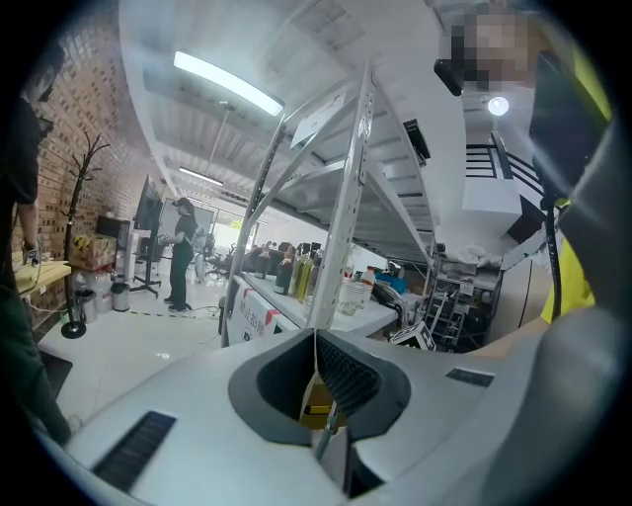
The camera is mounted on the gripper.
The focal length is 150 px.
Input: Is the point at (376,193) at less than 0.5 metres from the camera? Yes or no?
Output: Yes
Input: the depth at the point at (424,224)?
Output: Roughly 1.50 metres
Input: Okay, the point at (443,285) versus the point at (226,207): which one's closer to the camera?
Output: The point at (443,285)
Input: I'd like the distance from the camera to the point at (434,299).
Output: Roughly 2.60 metres
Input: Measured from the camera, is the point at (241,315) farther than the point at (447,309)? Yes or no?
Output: No
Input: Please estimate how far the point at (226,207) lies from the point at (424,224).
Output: Roughly 4.77 metres
